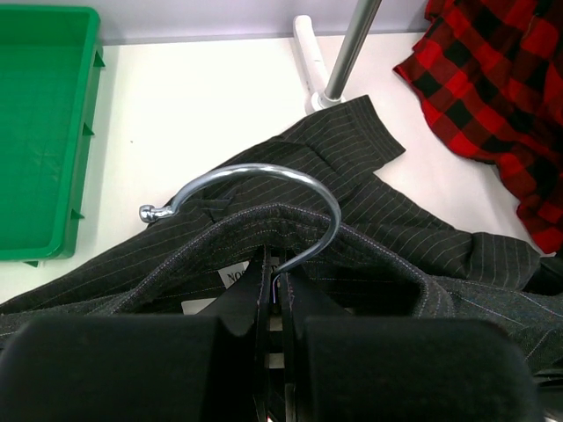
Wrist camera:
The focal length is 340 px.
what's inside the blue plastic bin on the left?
the bin on the left is green, not blue, and the part in view looks empty.
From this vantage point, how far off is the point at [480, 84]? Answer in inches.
22
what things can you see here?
dark pinstriped garment, metal hook, plastic bin, checked cloth, metal pole, gripper
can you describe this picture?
a gripper is at a dark pinstriped garment with a curved metal hook above it, on a white surface with a green bin and a red and black checked cloth nearby.
